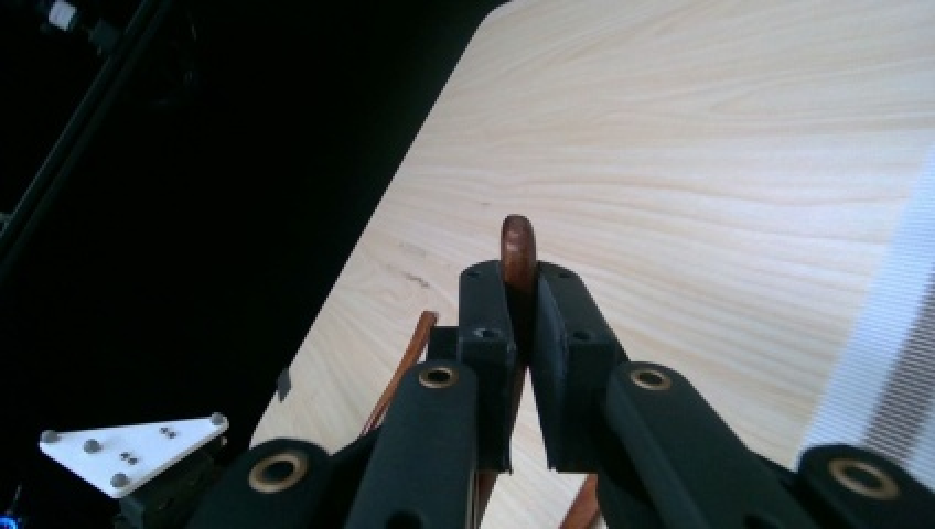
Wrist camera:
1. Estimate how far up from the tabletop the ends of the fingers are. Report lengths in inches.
5.0
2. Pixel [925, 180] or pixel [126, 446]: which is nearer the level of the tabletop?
pixel [925, 180]
